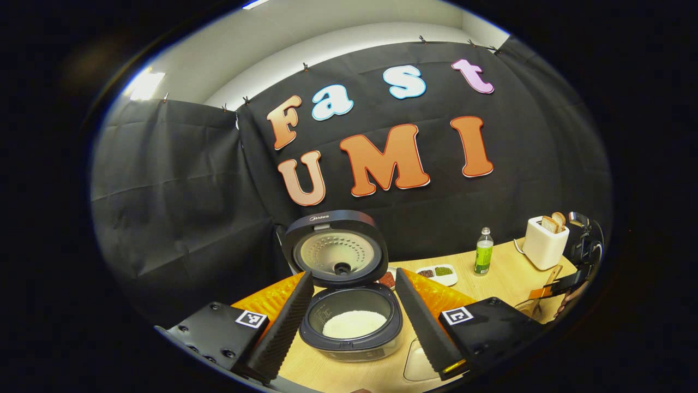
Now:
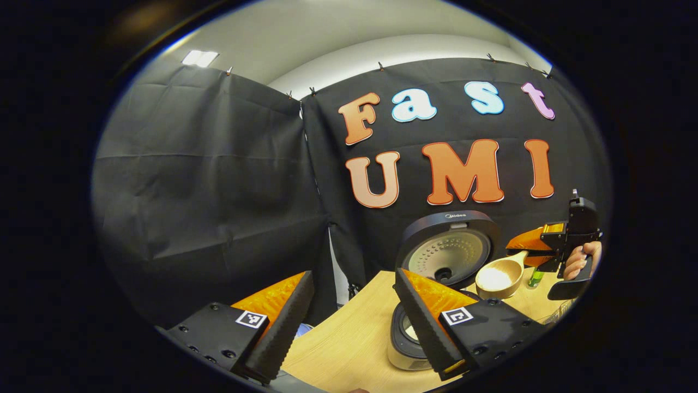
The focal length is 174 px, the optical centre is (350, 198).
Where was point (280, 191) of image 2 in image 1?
[222, 202]
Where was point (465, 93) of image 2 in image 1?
[383, 80]
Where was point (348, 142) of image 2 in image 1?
[276, 147]
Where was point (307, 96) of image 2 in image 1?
[242, 106]
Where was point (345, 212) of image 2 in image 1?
[288, 212]
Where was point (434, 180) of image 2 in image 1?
[354, 173]
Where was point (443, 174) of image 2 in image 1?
[362, 166]
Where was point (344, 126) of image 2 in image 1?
[272, 132]
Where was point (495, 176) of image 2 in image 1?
[417, 160]
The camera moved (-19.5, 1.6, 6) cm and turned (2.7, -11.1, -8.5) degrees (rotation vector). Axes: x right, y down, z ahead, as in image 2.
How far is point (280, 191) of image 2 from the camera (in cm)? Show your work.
In image 1: (222, 202)
Lens distortion: too large to triangulate
Estimated depth ≈ 86.9 cm
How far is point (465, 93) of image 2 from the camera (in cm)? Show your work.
In image 1: (383, 80)
Lens distortion: too large to triangulate
Estimated depth ≈ 56.6 cm
